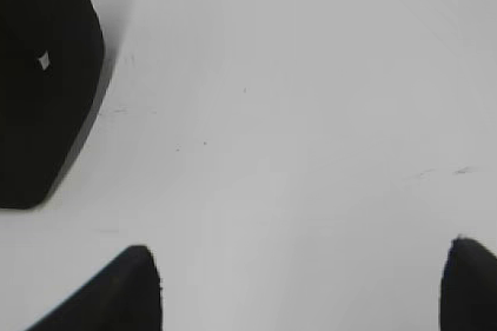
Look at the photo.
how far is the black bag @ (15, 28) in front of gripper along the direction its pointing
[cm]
25.8 cm more.
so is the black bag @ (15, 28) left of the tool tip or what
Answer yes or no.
yes
